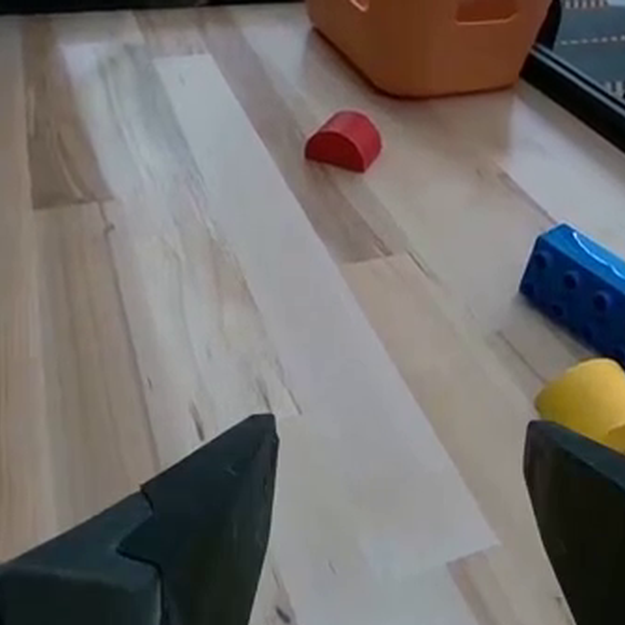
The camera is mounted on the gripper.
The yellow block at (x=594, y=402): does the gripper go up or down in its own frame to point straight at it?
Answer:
Down
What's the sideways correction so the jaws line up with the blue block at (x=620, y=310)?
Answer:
Right by 100 mm
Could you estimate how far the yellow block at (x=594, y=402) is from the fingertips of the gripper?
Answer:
136 mm
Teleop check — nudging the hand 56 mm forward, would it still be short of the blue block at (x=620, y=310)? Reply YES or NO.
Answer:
YES
